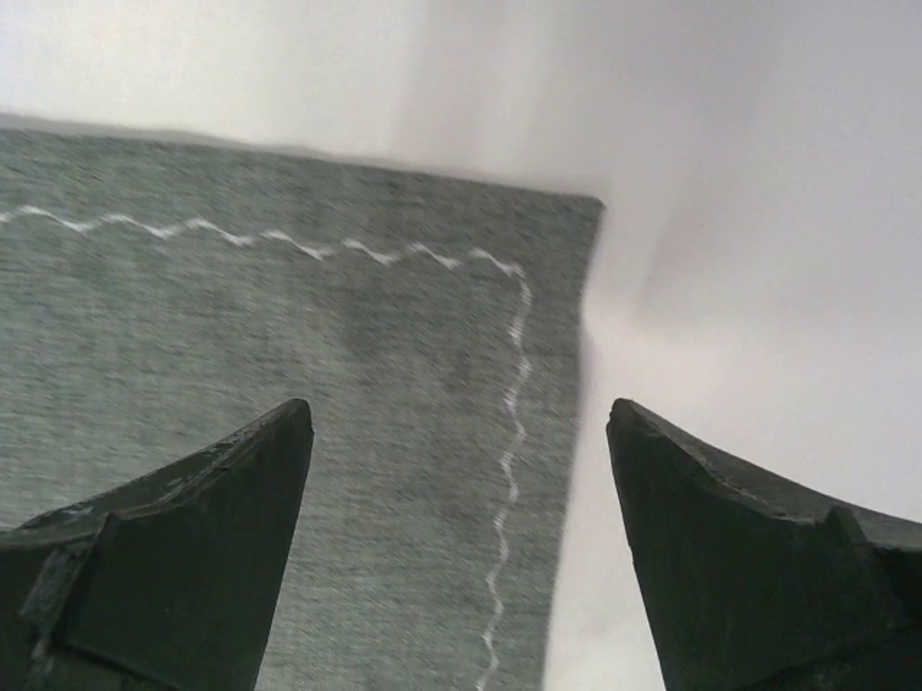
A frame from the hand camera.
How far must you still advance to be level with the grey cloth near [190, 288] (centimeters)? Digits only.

3.7

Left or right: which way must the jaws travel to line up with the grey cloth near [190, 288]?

left

